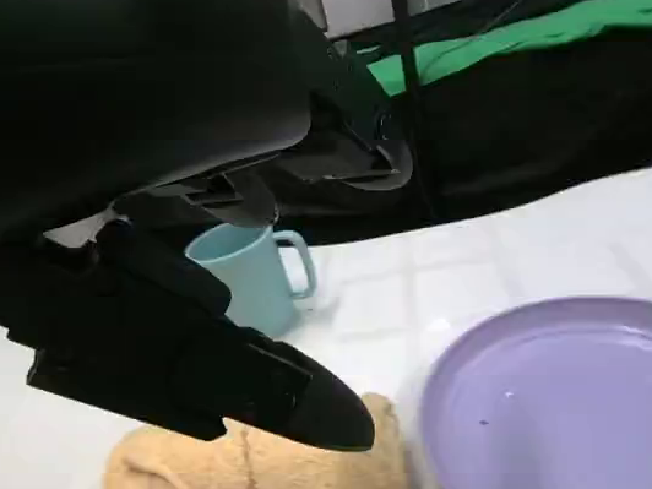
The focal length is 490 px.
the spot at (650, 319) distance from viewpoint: 0.311 m
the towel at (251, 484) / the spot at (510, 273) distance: 0.287 m
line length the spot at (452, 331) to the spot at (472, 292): 0.053 m
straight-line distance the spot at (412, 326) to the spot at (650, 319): 0.168 m
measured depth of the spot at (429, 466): 0.285 m
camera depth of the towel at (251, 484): 0.255 m
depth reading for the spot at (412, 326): 0.406 m
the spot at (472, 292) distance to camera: 0.422 m
